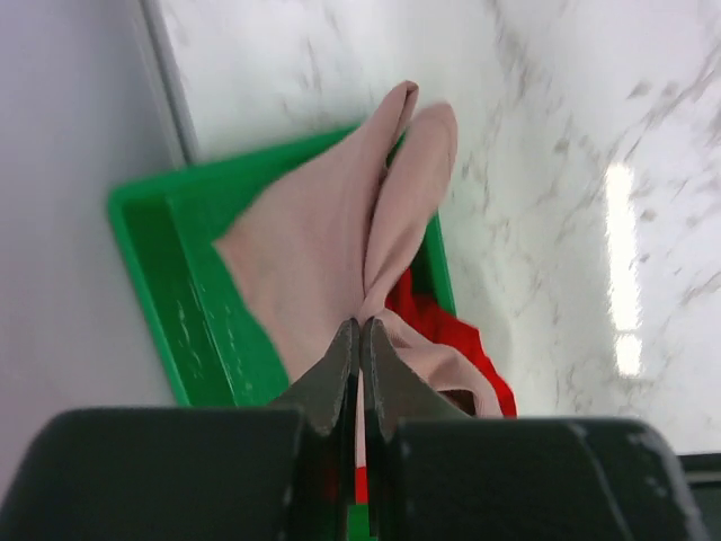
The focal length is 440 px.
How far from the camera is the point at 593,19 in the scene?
0.308m

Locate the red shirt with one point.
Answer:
[452, 338]

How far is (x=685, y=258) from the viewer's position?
1.117 ft

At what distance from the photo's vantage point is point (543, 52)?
0.319 m

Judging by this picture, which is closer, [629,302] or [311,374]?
[311,374]

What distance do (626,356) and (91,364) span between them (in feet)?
1.377

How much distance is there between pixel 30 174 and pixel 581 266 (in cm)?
40.4

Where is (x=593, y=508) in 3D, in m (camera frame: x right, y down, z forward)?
(0.015, 0.016, 0.029)

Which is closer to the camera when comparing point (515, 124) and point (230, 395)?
point (515, 124)

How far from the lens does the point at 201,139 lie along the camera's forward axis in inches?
14.87

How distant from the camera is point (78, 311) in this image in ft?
1.006

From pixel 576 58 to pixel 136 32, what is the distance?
355 mm

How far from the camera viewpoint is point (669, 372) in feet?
1.203

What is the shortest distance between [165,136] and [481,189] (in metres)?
0.277

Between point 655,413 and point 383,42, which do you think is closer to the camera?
point 383,42

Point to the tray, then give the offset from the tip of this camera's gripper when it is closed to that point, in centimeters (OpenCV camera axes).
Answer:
(169, 272), offset (-16.6, -1.9, 22.5)

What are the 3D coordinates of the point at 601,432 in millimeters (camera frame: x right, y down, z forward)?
(17, 12, 32)

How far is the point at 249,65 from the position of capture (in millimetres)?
355

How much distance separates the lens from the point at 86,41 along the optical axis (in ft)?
1.119

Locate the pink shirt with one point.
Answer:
[328,237]
